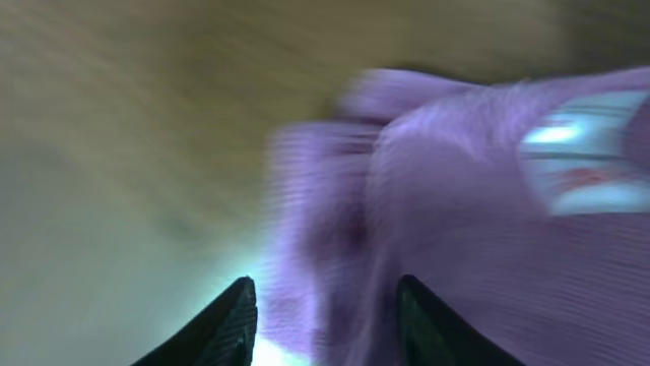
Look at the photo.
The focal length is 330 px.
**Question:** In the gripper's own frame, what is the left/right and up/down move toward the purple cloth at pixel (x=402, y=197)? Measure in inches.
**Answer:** right by 1.3 inches, then up by 0.3 inches

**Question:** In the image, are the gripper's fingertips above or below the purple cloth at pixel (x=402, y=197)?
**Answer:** below

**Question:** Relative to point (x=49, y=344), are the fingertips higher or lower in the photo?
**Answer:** higher

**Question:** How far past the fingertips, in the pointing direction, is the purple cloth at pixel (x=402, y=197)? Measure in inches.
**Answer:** roughly 2.0 inches

